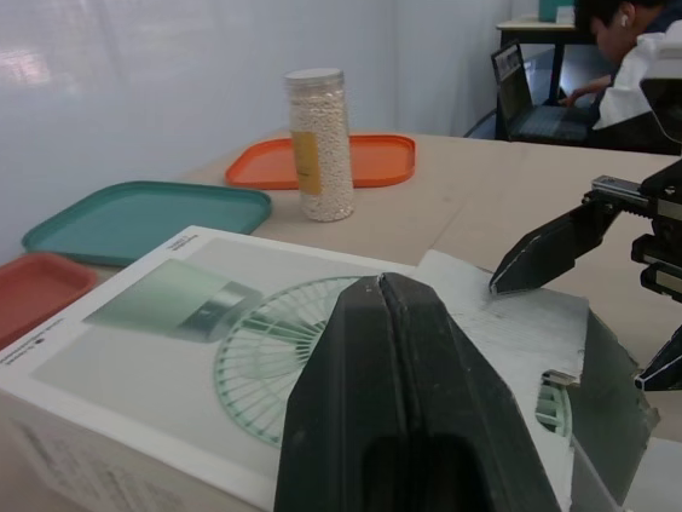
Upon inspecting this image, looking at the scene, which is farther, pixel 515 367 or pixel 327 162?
pixel 327 162

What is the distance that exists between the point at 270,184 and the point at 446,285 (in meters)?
0.428

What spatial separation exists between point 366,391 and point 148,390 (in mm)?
162

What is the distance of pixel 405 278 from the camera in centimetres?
9.1

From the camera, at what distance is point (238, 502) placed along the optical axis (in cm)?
15.3

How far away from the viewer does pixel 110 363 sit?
211 mm

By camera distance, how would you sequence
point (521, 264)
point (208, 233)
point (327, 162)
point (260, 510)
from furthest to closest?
point (327, 162) → point (208, 233) → point (521, 264) → point (260, 510)

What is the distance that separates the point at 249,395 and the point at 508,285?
124mm

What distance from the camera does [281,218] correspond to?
0.543 meters

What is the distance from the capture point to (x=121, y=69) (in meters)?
0.656

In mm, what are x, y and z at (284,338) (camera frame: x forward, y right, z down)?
(216, -25, 37)

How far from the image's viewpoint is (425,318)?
7.3 cm

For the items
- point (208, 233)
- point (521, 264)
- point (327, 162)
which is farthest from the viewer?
point (327, 162)

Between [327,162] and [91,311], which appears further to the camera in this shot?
[327,162]

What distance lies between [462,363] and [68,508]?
10.70 inches

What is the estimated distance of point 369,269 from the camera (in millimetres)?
261

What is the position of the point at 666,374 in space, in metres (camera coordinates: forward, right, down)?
(0.140, 0.099, 0.036)

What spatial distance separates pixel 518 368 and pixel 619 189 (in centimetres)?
10.3

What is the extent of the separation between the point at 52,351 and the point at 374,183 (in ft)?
1.429

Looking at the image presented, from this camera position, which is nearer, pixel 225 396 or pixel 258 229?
pixel 225 396

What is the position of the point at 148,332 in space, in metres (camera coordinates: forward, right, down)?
(0.228, -0.092, 0.036)

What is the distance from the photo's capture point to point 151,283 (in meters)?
0.266

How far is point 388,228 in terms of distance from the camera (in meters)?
0.496
